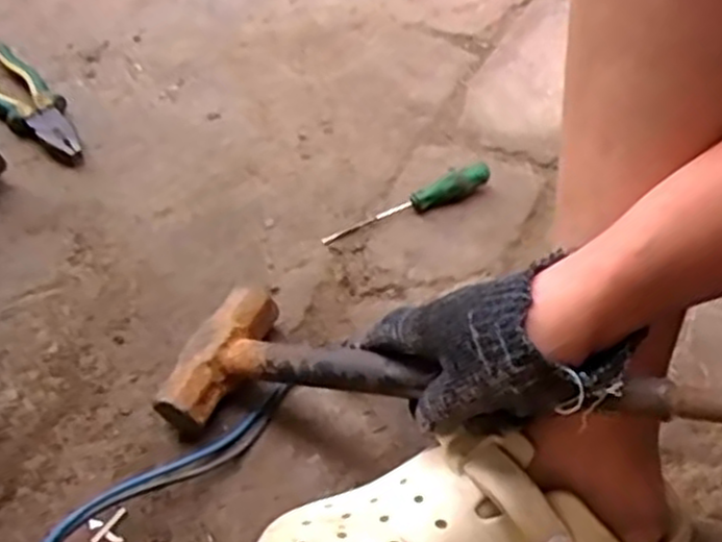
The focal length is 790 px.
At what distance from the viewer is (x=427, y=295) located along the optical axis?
0.602 metres

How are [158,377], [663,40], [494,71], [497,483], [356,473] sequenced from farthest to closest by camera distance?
1. [494,71]
2. [158,377]
3. [356,473]
4. [497,483]
5. [663,40]

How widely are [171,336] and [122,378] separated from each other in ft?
0.150

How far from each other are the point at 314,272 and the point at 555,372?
302mm

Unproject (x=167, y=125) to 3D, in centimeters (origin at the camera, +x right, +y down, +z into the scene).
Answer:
(-17.5, -13.2, 72.7)

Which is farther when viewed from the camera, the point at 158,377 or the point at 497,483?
the point at 158,377

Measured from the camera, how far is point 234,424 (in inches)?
20.90

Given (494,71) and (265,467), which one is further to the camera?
(494,71)

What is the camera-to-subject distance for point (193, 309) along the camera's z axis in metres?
0.598

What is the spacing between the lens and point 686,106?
342 millimetres

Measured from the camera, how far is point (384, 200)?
0.660 metres

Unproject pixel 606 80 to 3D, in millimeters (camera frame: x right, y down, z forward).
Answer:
(112, -86, 357)

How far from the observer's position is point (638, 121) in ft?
1.156

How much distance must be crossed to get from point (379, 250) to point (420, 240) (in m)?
0.034

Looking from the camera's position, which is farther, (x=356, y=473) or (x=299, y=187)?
(x=299, y=187)

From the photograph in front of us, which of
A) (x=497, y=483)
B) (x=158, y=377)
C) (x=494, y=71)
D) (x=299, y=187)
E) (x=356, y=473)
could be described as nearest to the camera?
(x=497, y=483)

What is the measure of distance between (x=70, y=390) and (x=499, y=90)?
45.3 centimetres

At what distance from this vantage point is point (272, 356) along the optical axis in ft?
1.621

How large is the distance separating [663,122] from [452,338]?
0.442 feet

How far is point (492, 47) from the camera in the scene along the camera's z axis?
2.568 ft

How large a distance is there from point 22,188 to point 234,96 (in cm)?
20.3

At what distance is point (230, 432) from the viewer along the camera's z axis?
1.729 feet

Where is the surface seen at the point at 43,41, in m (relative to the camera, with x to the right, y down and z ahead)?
(-0.320, -0.231, 0.814)
